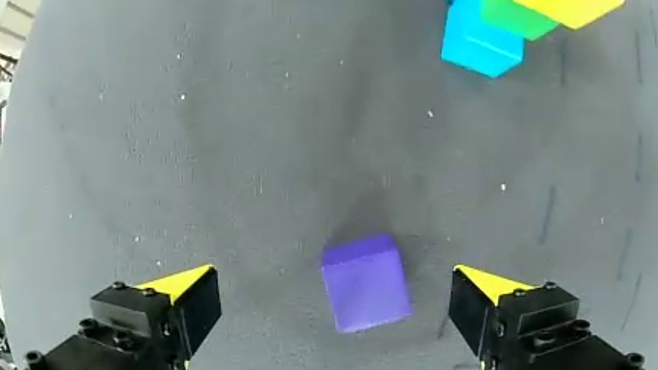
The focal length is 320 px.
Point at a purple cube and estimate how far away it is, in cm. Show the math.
Pixel: (364, 283)
Endpoints: (326, 293), (405, 273)
Span in pixels = sqrt((405 - 326)**2 + (293 - 273)**2) = 81 px
Actual span ~ 3.0 cm
Depth = focal length * actual span / span in pixels = 320 * 3.0 / 81 = 11.9 cm
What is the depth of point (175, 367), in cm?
6.6
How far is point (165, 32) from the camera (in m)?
0.148
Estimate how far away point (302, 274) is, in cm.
14.4
